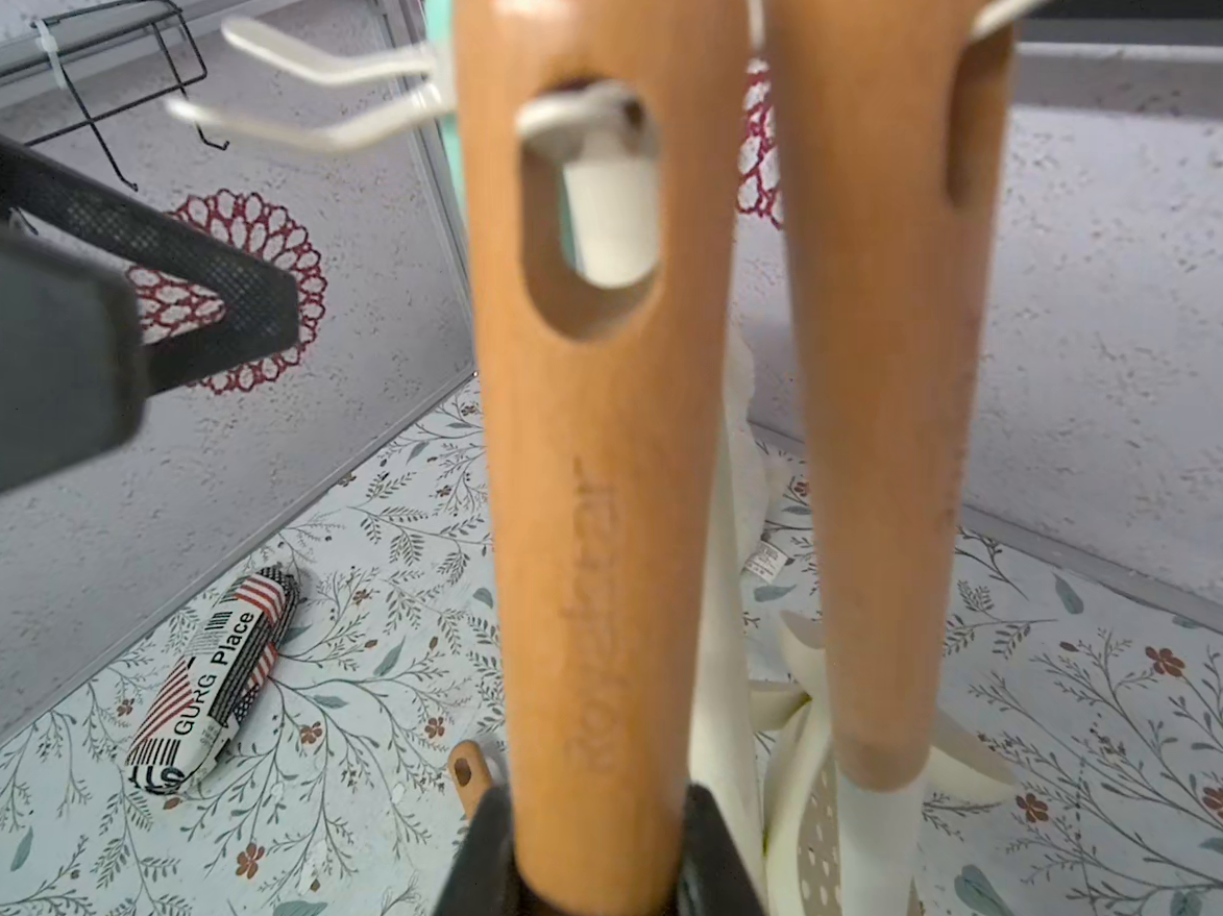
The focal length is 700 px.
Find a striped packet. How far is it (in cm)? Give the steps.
Location: (219, 676)
Opposite edges: (181, 658), (252, 704)
Span in pixels = √((252 − 181)² + (704 − 658)²) = 85 px
Real span ≈ 5.9 cm
Distance from the camera = focal length × real span ÷ span in pixels = 700 × 5.9 ÷ 85 = 48.6 cm
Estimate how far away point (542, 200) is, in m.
0.053
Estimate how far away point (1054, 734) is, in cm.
39.7
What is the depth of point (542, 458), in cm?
6.1
